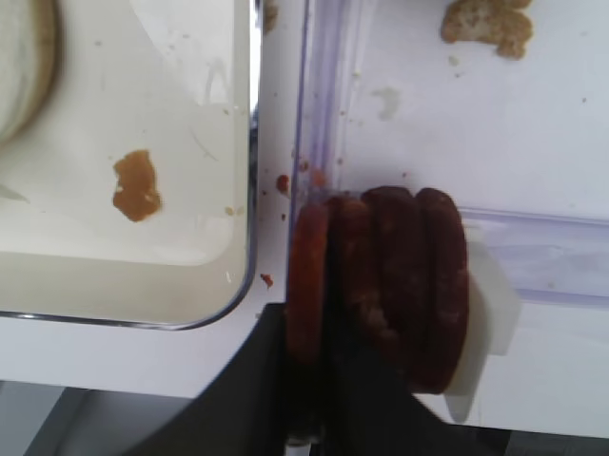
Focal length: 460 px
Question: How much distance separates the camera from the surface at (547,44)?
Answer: 5 in from the camera.

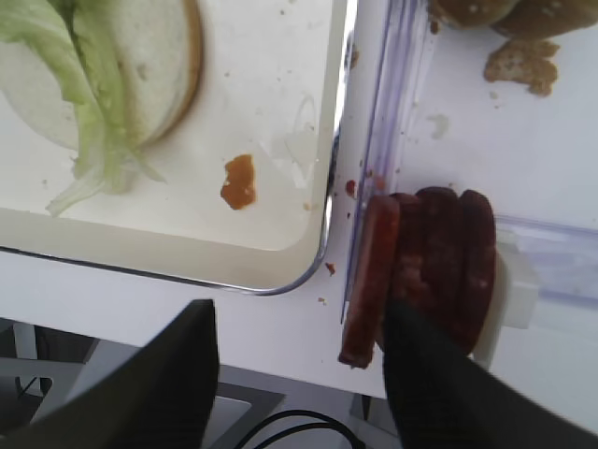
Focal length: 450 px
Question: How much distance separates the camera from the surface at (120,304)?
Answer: 10 in from the camera.

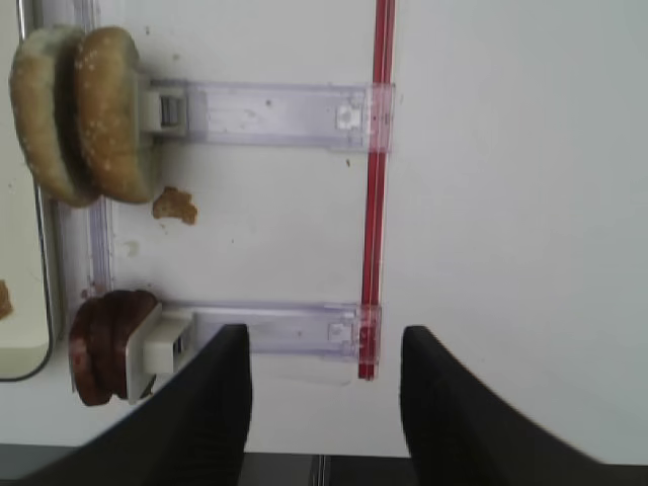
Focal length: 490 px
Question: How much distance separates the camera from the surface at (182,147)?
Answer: 11 in from the camera.

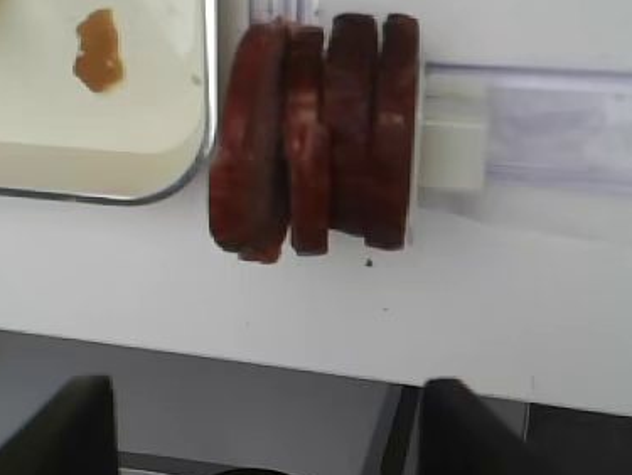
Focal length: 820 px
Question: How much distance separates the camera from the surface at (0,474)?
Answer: 4 in from the camera.

